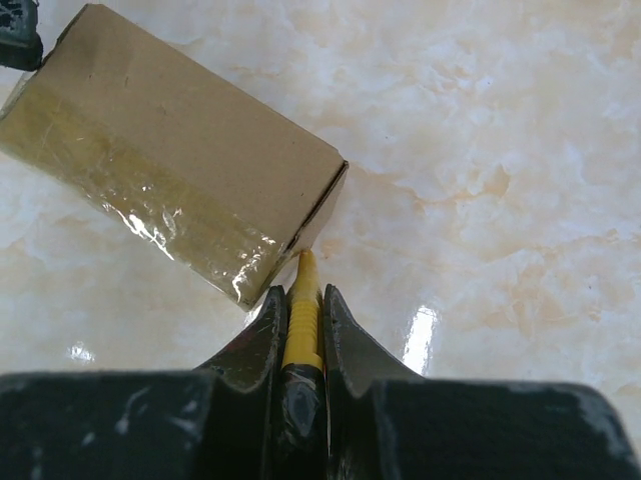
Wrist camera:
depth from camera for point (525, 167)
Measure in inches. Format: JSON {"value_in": 9.7}
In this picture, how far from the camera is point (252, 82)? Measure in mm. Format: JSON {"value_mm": 246}
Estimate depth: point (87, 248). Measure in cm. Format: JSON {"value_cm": 23.2}
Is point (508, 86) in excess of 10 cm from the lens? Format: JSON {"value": true}
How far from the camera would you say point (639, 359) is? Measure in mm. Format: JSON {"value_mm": 235}
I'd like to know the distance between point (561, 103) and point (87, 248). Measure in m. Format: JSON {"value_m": 0.309}
